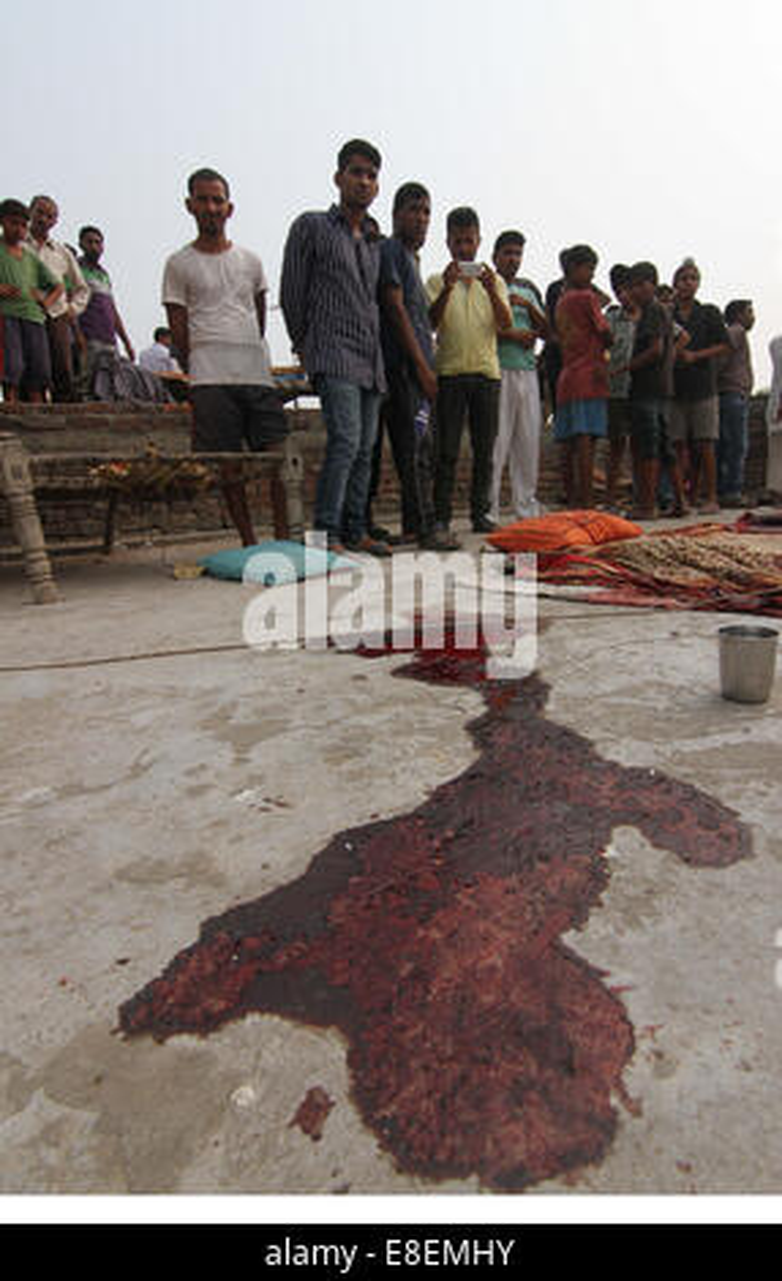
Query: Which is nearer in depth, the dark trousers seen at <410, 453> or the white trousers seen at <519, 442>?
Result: dark trousers
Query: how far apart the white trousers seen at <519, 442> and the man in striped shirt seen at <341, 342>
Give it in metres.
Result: 1.53
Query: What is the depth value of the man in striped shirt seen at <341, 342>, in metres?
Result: 3.46
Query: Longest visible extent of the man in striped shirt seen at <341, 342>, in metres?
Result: 1.62
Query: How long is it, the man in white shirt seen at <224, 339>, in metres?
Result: 1.59
